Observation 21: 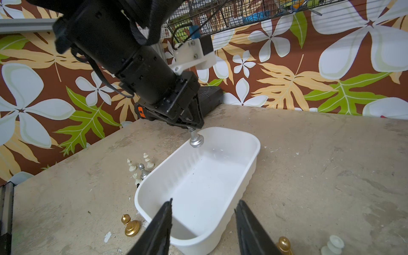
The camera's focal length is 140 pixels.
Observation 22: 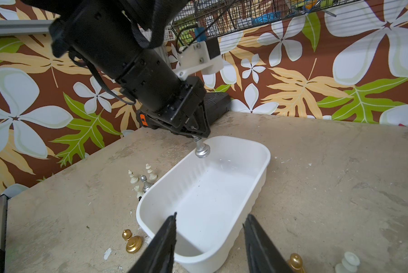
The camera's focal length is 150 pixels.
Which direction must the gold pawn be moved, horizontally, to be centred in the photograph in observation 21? Right.
